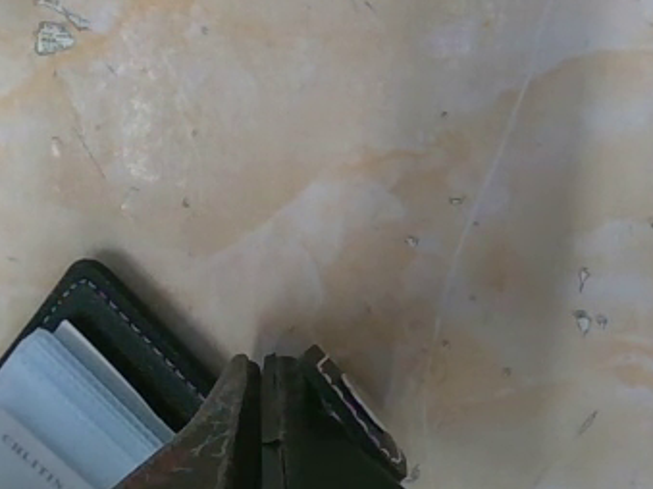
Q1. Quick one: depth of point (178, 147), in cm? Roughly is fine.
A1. The range from the camera to point (178, 147) is 14 cm.

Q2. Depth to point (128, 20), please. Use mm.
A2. The range from the camera to point (128, 20) is 140 mm.

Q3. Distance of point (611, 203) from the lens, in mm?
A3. From the viewpoint of this photo, point (611, 203) is 125 mm away.

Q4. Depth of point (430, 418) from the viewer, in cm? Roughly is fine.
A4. Point (430, 418) appears at a camera distance of 15 cm.

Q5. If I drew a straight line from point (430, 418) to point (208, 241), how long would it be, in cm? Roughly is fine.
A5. The distance from point (430, 418) to point (208, 241) is 5 cm.

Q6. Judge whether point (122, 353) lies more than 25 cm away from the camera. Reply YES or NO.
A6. NO.

